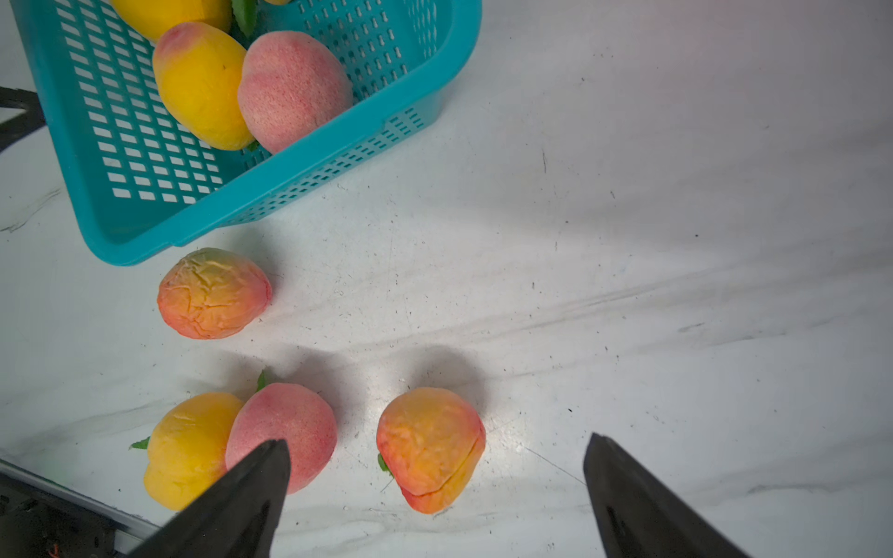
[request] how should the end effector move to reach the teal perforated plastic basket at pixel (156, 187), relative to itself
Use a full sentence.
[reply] For the tool tip to get to the teal perforated plastic basket, move it 20.8 cm to the left, 4.2 cm up and 17.0 cm forward.
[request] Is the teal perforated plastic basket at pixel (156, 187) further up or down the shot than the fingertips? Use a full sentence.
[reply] The teal perforated plastic basket at pixel (156, 187) is further up in the shot.
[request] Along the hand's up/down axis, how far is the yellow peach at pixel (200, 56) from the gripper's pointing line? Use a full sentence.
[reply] For the arm to point straight at the yellow peach at pixel (200, 56), its up/down shift in the gripper's own frame is 12.0 cm up.
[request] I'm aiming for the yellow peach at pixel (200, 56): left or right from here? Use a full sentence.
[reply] In the photo, the yellow peach at pixel (200, 56) is found to the left of the gripper.
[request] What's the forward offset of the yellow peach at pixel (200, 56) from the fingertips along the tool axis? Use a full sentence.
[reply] Only counting the approach direction, the yellow peach at pixel (200, 56) is forward of the fingertip plane by 19.0 cm.
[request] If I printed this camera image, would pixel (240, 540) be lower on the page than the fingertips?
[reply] Yes.
